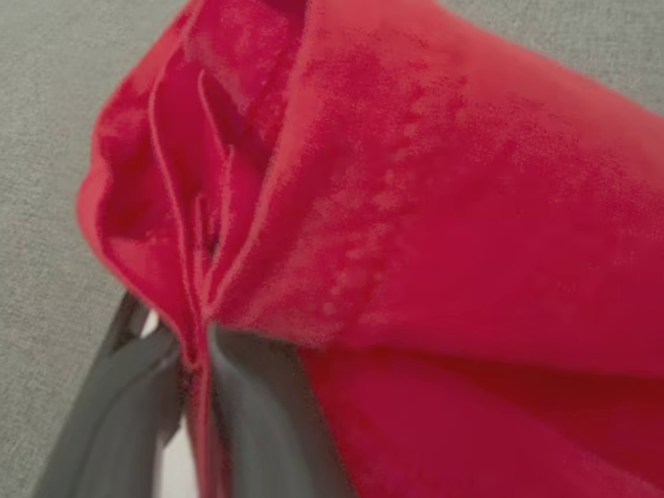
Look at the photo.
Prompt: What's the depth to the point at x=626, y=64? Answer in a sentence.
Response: The point at x=626, y=64 is at a depth of 20 cm.

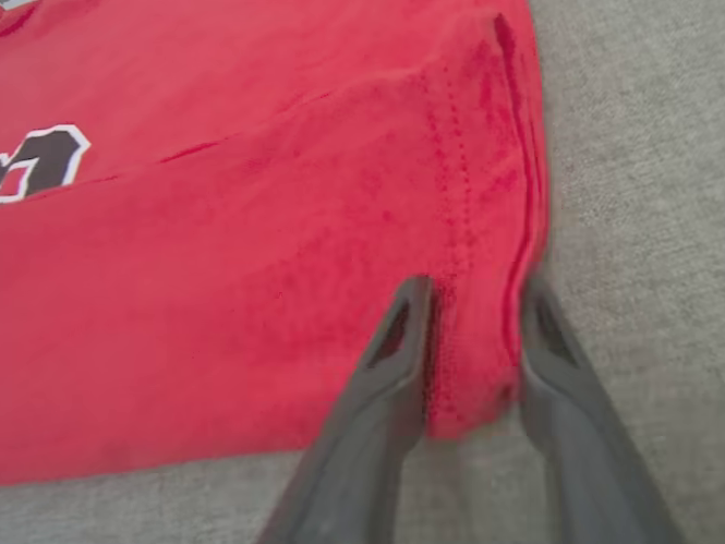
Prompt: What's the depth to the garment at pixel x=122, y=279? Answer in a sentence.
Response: The garment at pixel x=122, y=279 is at a depth of 15 cm.

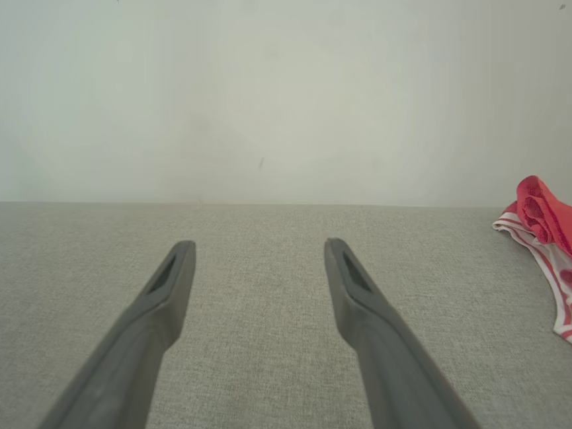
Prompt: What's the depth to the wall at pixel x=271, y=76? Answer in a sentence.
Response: The wall at pixel x=271, y=76 is at a depth of 47 cm.

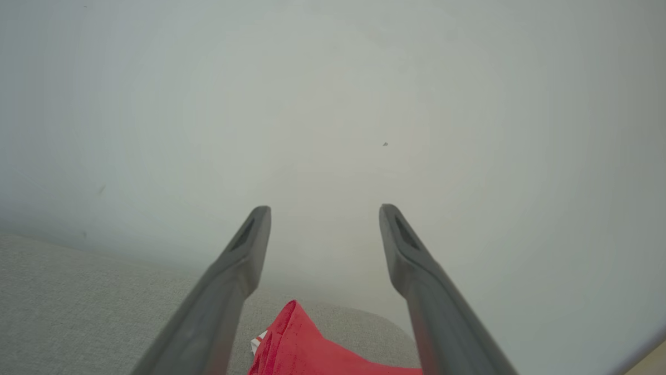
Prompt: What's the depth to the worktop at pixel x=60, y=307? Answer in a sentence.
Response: The worktop at pixel x=60, y=307 is at a depth of 22 cm.

